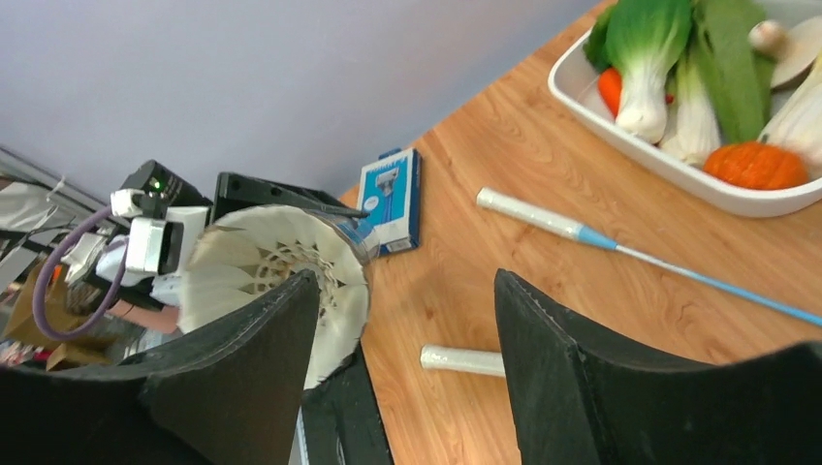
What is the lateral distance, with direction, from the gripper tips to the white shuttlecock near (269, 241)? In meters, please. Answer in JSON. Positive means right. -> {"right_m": -0.044}
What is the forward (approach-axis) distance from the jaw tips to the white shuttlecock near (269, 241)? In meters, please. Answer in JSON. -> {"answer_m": 0.012}
